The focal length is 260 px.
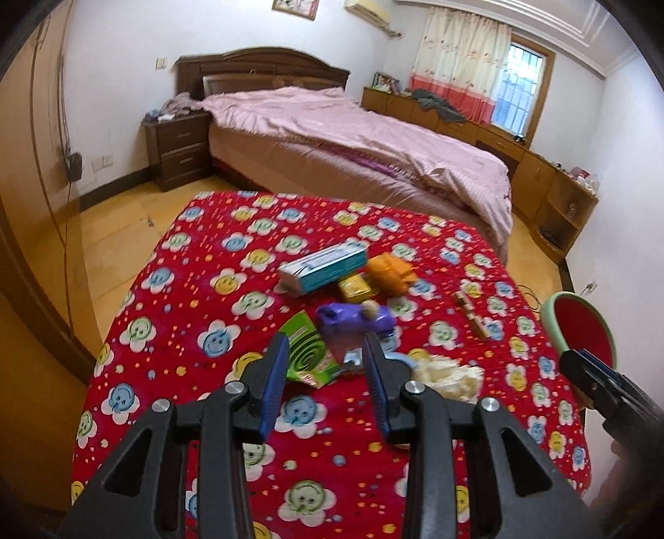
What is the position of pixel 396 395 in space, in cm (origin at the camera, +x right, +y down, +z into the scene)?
(2.1, 3.8, 7.1)

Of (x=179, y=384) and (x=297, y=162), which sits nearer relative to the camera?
(x=179, y=384)

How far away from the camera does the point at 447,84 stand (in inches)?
94.39

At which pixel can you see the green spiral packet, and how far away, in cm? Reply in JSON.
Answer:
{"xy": [305, 353], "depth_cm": 21.2}

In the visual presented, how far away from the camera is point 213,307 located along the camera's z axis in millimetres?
236

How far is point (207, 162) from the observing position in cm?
158.0

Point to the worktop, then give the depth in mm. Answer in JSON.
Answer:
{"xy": [174, 299], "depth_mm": 234}

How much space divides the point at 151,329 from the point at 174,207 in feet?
4.75

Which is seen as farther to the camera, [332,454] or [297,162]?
[297,162]

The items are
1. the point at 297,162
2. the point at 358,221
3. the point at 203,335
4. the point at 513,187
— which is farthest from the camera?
the point at 513,187

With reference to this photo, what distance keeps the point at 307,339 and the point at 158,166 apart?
5.875 ft

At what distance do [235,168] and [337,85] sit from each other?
191.9cm

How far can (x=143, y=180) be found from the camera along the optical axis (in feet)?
4.93

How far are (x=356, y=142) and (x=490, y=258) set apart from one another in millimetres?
844

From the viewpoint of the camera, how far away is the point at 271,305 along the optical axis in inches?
9.89

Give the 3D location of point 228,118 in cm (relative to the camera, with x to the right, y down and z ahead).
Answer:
(-66.1, -101.7, 135.1)

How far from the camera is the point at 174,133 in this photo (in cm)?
124.7

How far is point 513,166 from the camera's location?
2.21 m

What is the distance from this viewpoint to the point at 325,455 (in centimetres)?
15.4
